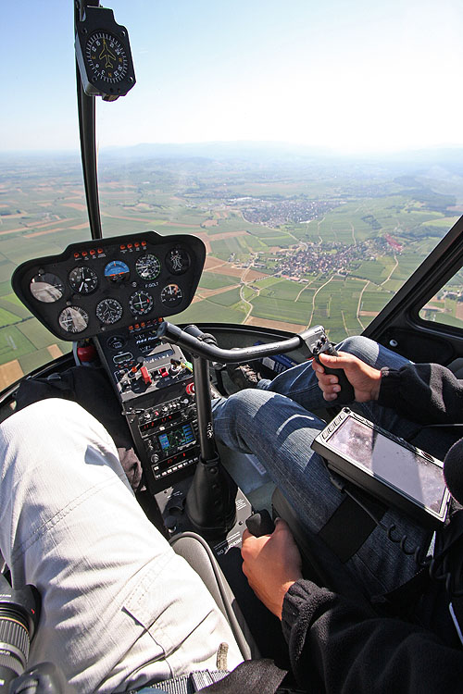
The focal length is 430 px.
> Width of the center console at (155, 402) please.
16.6 centimeters
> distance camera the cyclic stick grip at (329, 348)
68.5 centimeters
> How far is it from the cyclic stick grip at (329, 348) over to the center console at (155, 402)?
43.1 centimeters
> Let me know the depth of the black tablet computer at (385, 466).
52.8 centimeters
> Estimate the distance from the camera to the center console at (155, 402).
94.2 centimeters
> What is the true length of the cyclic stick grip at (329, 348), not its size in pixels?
12.8 centimeters
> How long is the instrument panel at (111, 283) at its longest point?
47.0 centimeters
